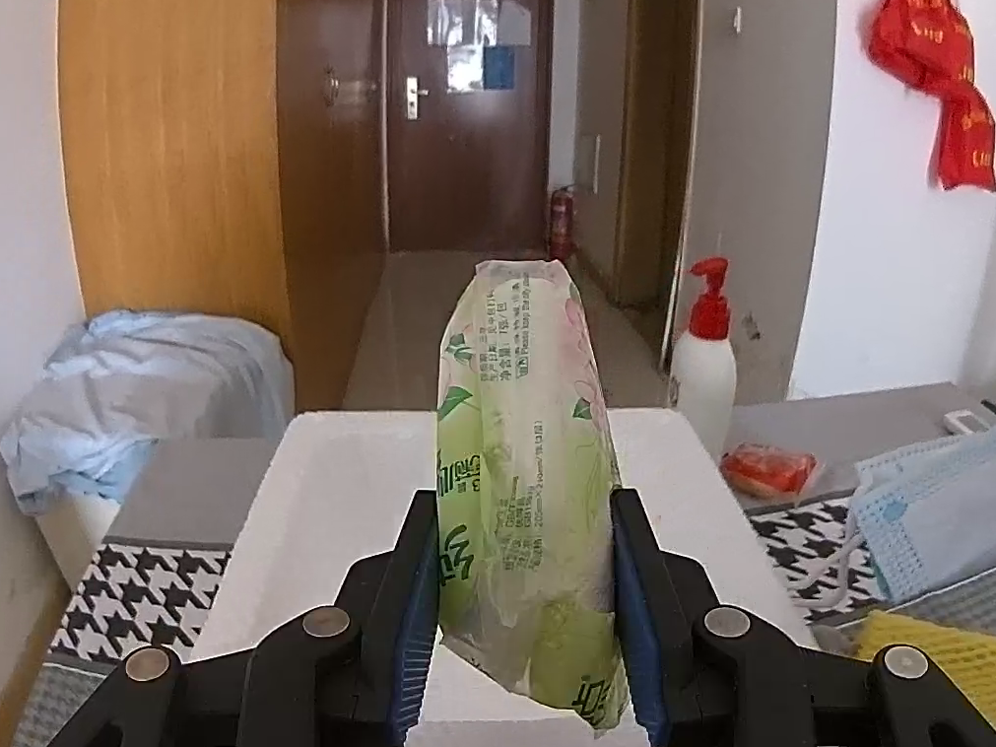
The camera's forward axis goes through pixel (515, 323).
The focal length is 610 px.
Q1. Report x, y, z in cm for the green flowered tissue pack, relative to the camera, with axes x right, y down, z forward.
A1. (-0.1, 1.8, 10.3)

